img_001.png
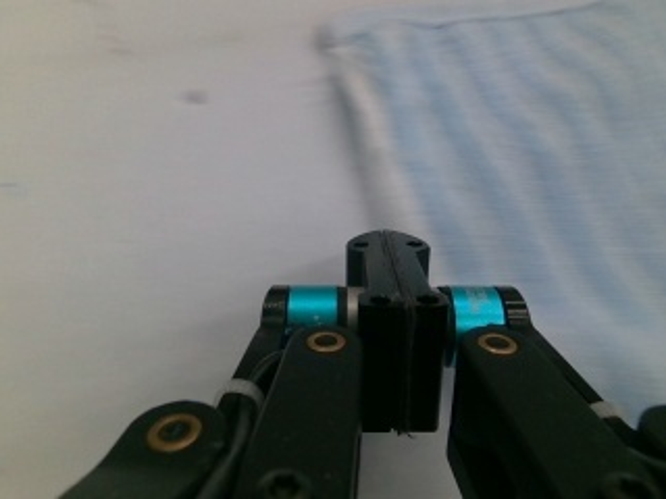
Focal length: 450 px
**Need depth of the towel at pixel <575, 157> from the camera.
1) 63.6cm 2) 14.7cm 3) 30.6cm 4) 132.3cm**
2

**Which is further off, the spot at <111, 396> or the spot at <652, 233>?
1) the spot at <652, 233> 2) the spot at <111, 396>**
1

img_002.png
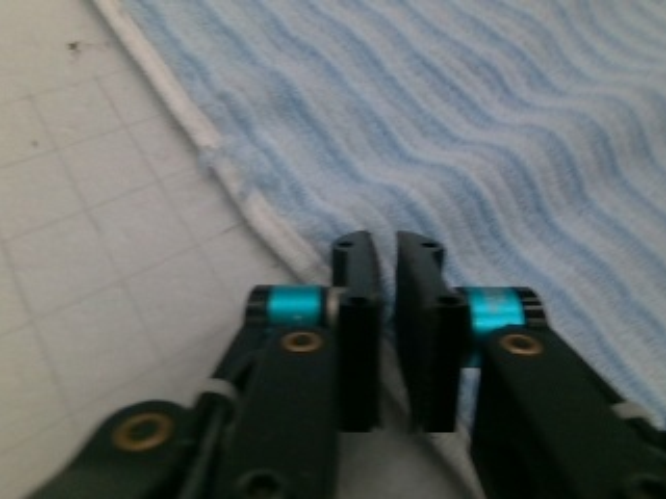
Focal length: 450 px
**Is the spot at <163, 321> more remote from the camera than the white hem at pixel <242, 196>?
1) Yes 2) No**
2

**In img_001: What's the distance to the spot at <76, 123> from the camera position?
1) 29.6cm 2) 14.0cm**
2

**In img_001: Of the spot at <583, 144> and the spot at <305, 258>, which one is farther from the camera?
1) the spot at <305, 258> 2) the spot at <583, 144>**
2

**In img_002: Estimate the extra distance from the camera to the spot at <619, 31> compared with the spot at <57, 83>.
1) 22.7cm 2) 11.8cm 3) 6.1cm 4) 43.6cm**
3

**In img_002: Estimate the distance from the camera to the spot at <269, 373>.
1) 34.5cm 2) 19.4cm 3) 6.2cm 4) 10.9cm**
3

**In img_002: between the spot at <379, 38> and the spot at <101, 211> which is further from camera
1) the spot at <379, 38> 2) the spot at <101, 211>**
1

